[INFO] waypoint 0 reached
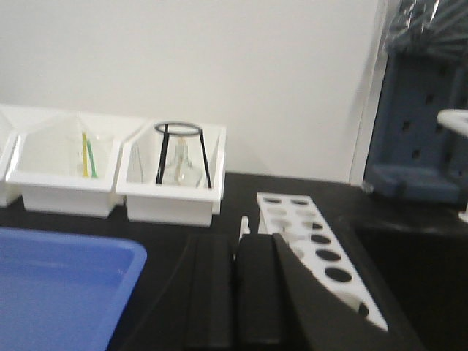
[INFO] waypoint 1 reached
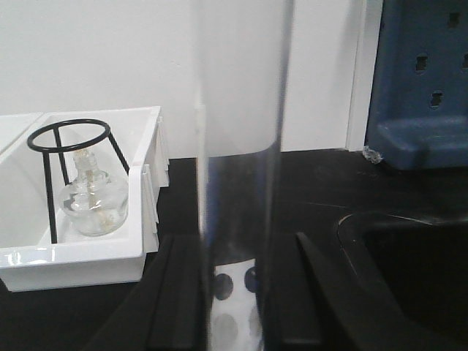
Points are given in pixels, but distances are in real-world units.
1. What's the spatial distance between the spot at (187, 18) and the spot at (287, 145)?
9.8 inches
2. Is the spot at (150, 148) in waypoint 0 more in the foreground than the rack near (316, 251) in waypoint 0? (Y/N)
N
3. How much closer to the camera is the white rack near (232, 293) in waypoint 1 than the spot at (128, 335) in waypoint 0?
10.3 inches
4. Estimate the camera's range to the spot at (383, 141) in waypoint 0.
30.2 inches
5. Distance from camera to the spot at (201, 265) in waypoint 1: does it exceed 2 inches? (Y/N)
Y
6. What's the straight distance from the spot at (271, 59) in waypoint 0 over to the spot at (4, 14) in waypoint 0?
21.5 inches
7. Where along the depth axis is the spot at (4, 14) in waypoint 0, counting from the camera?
28.8 inches
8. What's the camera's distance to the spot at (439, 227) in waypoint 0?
25.4 inches
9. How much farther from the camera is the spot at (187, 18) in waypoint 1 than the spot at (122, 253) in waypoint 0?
2.8 inches
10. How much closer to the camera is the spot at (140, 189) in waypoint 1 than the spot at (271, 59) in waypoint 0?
16.9 inches
